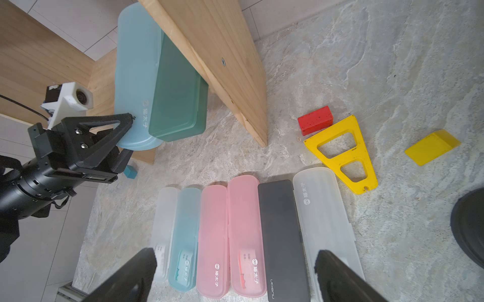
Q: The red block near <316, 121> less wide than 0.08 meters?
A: Yep
